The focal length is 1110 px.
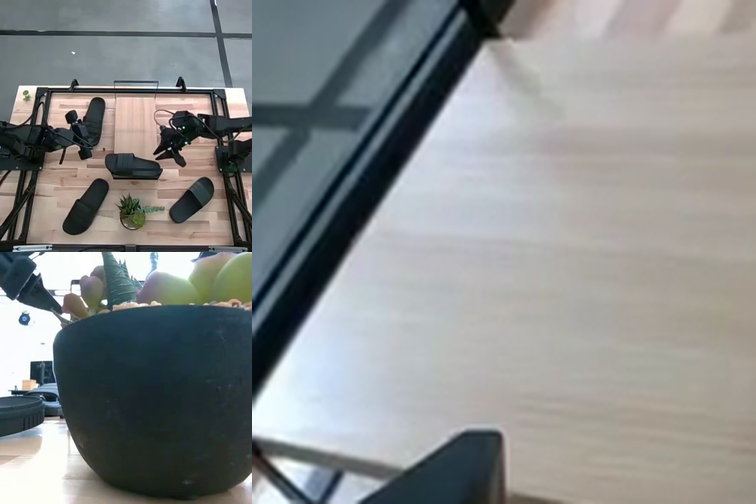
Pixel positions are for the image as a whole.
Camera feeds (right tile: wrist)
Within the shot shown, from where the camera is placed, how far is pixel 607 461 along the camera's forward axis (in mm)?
313

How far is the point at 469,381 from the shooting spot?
35.7 centimetres

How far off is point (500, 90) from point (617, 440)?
0.185 meters

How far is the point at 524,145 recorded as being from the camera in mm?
426

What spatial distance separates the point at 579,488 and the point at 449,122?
0.630 feet

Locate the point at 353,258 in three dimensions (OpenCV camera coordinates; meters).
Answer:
(-0.054, 0.003, 0.420)

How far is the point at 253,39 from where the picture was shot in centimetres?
276.7

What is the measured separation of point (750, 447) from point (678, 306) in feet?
0.194

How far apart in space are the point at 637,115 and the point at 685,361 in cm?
11.9

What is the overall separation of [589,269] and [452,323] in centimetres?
5.0

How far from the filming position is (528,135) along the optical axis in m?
0.428

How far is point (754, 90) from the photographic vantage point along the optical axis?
1.282 feet

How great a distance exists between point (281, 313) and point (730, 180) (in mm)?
190

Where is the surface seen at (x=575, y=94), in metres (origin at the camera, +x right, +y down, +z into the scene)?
(0.029, -0.061, 0.434)

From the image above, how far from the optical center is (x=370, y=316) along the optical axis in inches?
15.66

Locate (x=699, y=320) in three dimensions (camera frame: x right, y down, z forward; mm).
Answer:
(60, 21, 332)

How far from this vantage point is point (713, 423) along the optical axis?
30.5 centimetres

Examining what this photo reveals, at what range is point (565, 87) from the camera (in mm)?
439
